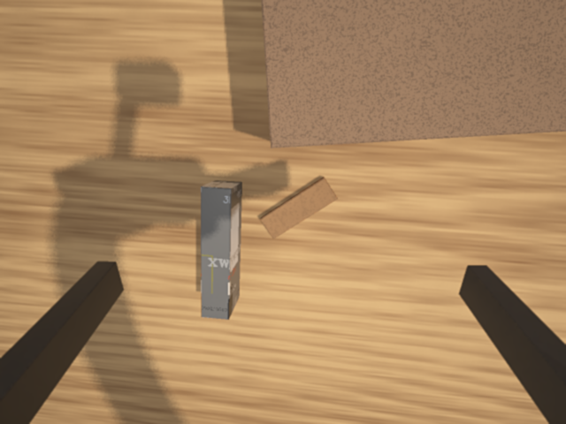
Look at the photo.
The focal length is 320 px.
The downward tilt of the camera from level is 77 deg.
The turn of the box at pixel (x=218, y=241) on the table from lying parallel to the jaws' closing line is 87 deg.
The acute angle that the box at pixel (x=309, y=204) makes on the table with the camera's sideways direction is 34 deg.
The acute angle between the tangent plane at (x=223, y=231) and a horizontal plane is 0 deg.
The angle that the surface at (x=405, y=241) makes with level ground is 0 deg.
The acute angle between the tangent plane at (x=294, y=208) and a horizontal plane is 0 deg.
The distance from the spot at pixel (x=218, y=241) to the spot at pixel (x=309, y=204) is 7 centimeters.
